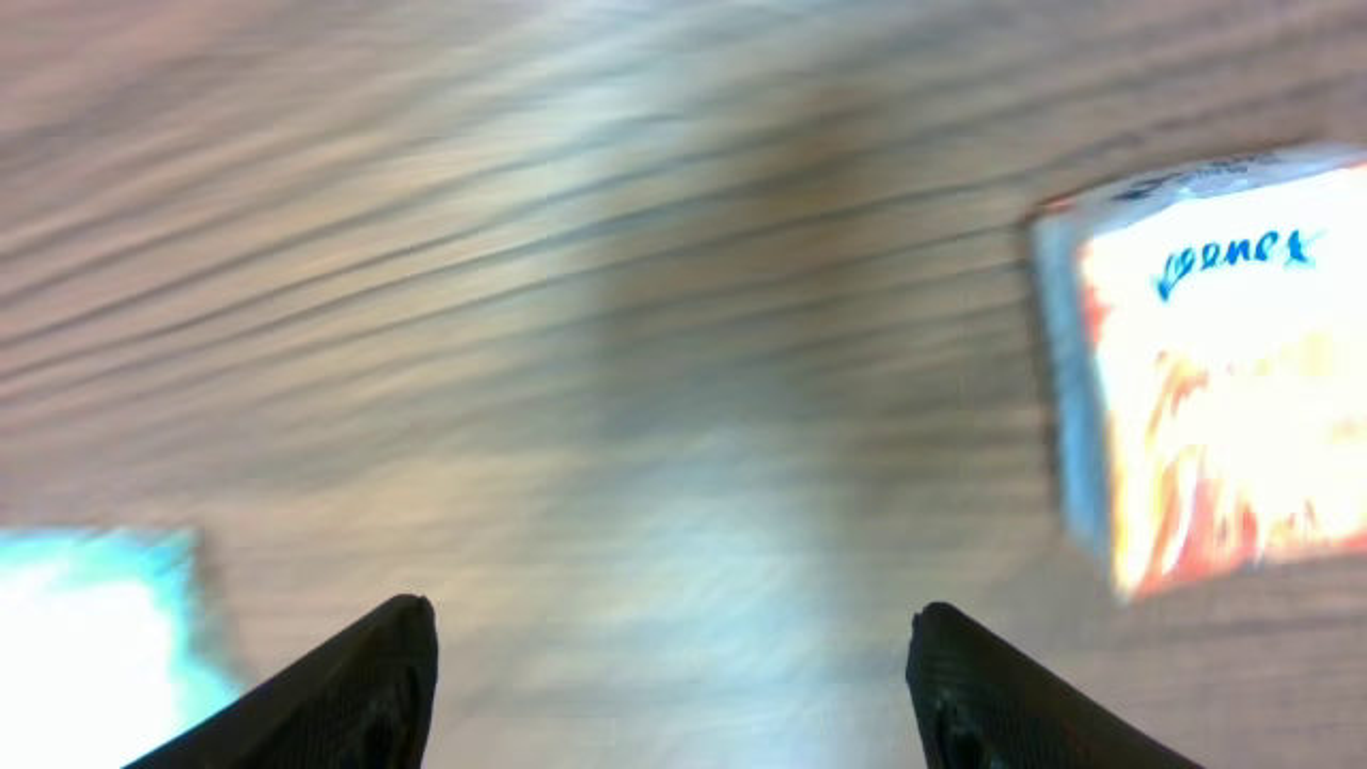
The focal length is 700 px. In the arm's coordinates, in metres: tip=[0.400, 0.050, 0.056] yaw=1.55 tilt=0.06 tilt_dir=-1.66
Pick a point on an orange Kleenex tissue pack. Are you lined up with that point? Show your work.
Orange Kleenex tissue pack: at (1203, 257)
Where the gripper would land: (696, 421)
Gap right in the picture ≈ 0.094 m
Gap up in the picture ≈ 0.040 m
Picture right, in the arm's axes = (cos(yaw), sin(yaw)) = (cos(1.55), sin(1.55)) = (0.021, 1.000)
Picture up, in the arm's axes = (-sin(yaw), cos(yaw)) = (-1.000, 0.021)
Move = gap right × picture right + gap up × picture up = 0.094 × (0.021, 1.000) + 0.040 × (-1.000, 0.021) = (-0.038, 0.095) m
New position = tip + move = (0.400, 0.050) + (-0.038, 0.095) = (0.362, 0.145) m
Distance to move = √((-0.038)² + 0.095²) = 0.102 m
Lined up (within 0.02 m)? 0.102 ≥ 0.02, so no
